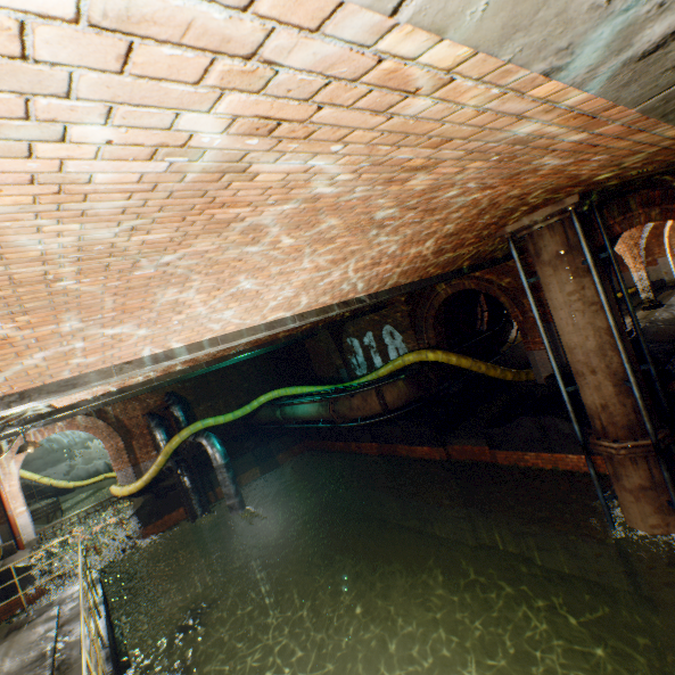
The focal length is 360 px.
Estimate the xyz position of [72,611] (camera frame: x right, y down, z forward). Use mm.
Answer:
(-6040, 6235, 8125)

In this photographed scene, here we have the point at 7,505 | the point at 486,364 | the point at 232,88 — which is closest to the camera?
the point at 232,88

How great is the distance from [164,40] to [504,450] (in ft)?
38.0

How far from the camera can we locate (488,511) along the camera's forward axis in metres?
11.8

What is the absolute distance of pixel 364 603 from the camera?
12.8 metres

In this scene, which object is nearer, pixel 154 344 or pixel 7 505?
pixel 154 344

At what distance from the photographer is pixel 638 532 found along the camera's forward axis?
262 inches

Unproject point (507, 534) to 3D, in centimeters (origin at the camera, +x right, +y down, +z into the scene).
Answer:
(527, 613, 1148)

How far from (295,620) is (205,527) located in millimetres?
4866

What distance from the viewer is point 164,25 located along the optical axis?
0.62m

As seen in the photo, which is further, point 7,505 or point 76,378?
point 7,505

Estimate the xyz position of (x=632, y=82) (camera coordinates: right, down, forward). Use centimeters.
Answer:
(83, -72, 105)

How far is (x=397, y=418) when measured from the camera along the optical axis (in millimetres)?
14685

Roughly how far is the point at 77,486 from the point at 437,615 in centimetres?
2231

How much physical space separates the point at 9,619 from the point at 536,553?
55.3 ft

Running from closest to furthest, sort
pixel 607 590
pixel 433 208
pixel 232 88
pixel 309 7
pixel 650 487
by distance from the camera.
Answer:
pixel 309 7, pixel 232 88, pixel 433 208, pixel 650 487, pixel 607 590

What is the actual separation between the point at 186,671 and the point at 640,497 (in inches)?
576

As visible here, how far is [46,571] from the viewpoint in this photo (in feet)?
40.6

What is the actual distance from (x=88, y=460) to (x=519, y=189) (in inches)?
1082

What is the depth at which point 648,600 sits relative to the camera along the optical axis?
28.2ft

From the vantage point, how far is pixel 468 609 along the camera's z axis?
1089cm

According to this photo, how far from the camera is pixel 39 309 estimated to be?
2448 mm

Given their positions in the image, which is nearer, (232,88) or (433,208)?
(232,88)
